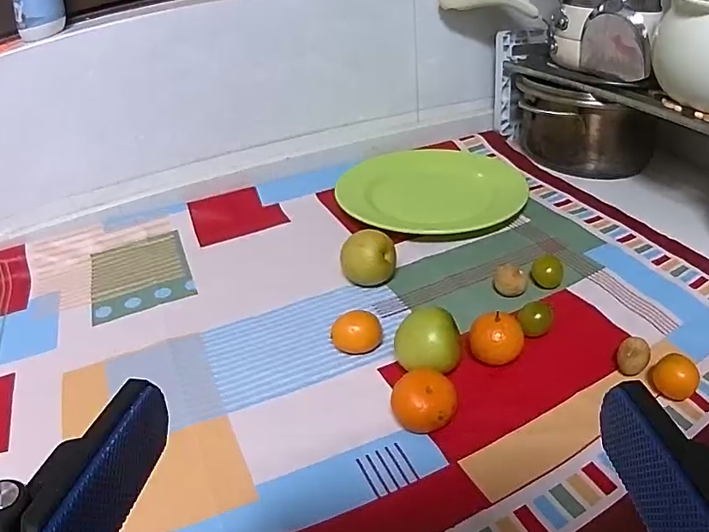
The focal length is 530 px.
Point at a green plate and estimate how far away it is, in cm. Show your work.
Location: (406, 191)
Edges: (335, 191), (527, 191)
Apparent size = 527 - 335 = 192 px
Actual size ≈ 22.0 cm
Distance = focal length · actual size / apparent size = 530 · 22.0 / 192 = 60.7 cm
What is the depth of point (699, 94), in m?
0.463
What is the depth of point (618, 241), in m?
0.513
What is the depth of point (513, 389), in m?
0.349
